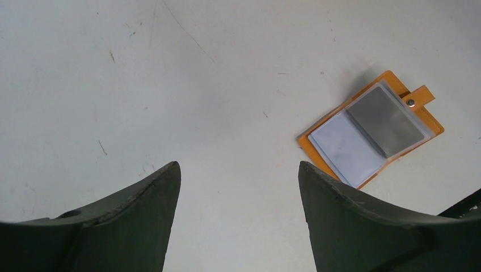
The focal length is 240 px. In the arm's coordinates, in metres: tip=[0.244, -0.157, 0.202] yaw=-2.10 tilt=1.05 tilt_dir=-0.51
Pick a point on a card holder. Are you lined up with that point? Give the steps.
Card holder: pixel (378, 127)
Going straight down, the gripper lands at: (245, 173)
Gap right in the picture: about 0.177 m
Gap up in the picture: about 0.058 m
Picture right, in the arm's axes = (cos(yaw), sin(yaw)) = (cos(-2.10), sin(-2.10)) = (-0.505, -0.863)
Picture up, in the arm's axes = (-sin(yaw), cos(yaw)) = (0.863, -0.505)
Move = gap right * picture right + gap up * picture up = 0.177 * (-0.505, -0.863) + 0.058 * (0.863, -0.505) = (-0.039, -0.182) m
Target = tip + move = (0.244, -0.157) + (-0.039, -0.182) = (0.205, -0.339) m
Distance to move = sqrt((-0.039)^2 + (-0.182)^2) = 0.186 m
Lined up (within 0.02 m)? 0.186 >= 0.02, so no
